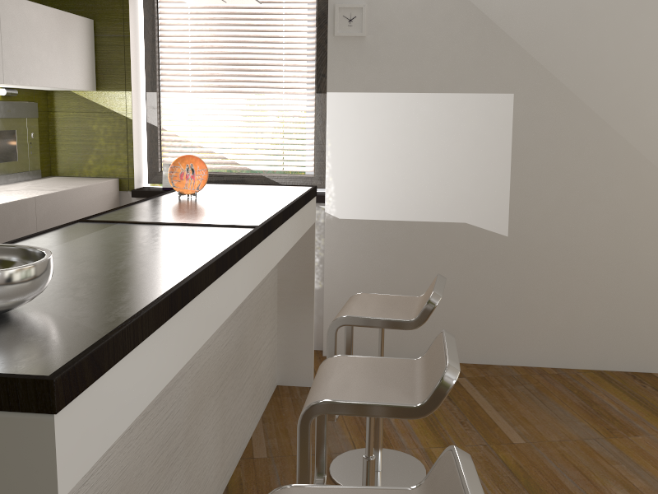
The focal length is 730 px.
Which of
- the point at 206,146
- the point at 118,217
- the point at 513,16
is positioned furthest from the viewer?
the point at 206,146

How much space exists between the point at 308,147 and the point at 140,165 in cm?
111

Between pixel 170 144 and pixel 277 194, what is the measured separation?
1.60 meters

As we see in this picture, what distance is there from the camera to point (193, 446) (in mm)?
2519

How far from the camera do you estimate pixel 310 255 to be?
13.1 feet

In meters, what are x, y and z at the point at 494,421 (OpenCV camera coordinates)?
(0.84, 0.88, 3.69)

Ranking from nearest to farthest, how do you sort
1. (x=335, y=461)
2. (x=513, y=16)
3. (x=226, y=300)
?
1. (x=226, y=300)
2. (x=335, y=461)
3. (x=513, y=16)

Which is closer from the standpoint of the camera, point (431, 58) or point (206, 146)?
point (431, 58)

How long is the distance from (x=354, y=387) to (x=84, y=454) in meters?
1.05

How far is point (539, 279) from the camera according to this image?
4402mm

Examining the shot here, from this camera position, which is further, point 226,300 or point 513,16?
point 513,16

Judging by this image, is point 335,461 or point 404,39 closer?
point 335,461

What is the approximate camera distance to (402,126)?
4.33 meters

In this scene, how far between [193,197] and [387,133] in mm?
1464

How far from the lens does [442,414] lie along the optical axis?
376 cm

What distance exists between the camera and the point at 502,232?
4376mm

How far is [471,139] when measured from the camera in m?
4.30

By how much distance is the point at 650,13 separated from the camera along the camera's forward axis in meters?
4.07

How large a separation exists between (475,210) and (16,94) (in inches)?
109

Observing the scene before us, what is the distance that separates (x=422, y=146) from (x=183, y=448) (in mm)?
2530

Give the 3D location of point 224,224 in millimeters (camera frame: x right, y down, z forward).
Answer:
(-367, -79, 2557)

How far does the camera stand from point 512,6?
13.6 ft

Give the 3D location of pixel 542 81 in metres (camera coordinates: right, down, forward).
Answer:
(1.23, -0.96, 4.20)
